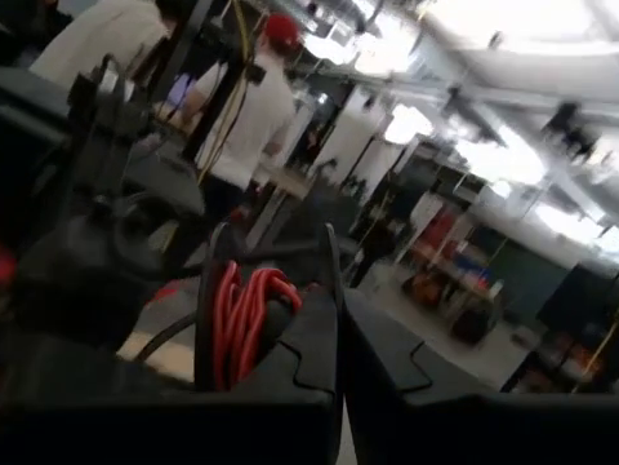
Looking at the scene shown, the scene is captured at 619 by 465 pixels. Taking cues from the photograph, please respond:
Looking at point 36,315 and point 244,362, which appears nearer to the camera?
point 244,362

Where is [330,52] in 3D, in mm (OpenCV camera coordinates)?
(242, -2087, 4872)

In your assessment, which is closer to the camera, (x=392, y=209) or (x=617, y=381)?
(x=617, y=381)

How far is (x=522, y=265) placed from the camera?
16.569 feet

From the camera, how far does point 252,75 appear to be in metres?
1.213

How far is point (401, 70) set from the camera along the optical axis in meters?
4.536

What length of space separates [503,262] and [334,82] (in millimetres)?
3031

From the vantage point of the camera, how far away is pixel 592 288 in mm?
2302

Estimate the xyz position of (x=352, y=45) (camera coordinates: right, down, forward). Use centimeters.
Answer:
(48.6, -211.4, 477.0)

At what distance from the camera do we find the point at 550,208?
4934 mm

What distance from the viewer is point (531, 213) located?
5011 mm

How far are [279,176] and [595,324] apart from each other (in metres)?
1.890

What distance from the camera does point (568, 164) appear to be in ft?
15.826

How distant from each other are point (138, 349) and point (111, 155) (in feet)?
1.513

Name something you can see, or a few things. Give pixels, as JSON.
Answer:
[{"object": "coiled red cord", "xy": [244, 317]}]

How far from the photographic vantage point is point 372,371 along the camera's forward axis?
0.070m

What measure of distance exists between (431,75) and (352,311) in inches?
188.39

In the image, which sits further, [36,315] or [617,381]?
[617,381]
